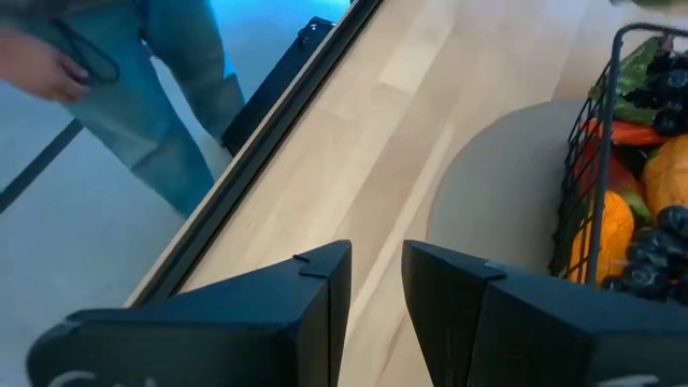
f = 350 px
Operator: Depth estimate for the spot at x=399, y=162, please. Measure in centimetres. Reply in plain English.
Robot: The z-distance from the camera to the spot at x=399, y=162 is 36.8 cm.
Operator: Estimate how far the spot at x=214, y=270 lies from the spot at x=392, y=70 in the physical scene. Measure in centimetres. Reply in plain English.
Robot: The estimated distance from the spot at x=214, y=270 to the spot at x=392, y=70 is 30.2 cm.
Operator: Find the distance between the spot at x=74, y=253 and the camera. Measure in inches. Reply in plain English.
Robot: Looking through the camera, the spot at x=74, y=253 is about 46.1 in away.
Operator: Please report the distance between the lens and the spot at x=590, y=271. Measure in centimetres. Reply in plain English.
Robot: The spot at x=590, y=271 is at a depth of 19.2 cm.
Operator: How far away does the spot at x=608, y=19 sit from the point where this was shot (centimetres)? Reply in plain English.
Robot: The range from the camera to the spot at x=608, y=19 is 44.4 cm.
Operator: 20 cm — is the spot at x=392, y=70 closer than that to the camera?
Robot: nope
